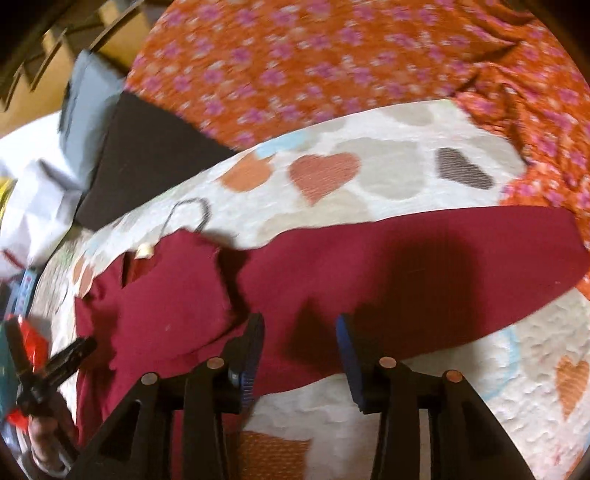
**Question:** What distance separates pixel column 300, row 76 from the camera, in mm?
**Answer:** 265 millimetres

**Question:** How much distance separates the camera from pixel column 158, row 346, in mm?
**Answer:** 186 millimetres

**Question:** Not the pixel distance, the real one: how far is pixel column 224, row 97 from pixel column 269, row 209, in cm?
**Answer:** 23.1 centimetres

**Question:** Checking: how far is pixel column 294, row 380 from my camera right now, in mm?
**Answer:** 150 millimetres

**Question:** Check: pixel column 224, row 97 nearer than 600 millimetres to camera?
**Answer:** yes

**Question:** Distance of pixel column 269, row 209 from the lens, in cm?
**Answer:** 25.1 centimetres

